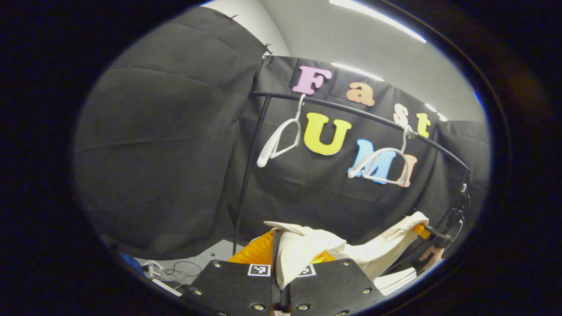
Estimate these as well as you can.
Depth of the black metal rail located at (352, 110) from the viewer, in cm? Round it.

It's roughly 32 cm from the lens.

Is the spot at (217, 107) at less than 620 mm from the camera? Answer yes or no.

no

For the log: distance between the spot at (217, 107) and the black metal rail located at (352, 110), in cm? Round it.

They're about 83 cm apart.

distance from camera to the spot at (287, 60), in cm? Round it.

Around 87 cm.

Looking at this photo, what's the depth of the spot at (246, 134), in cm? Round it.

Close to 98 cm.

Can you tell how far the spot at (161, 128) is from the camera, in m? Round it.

About 0.52 m.

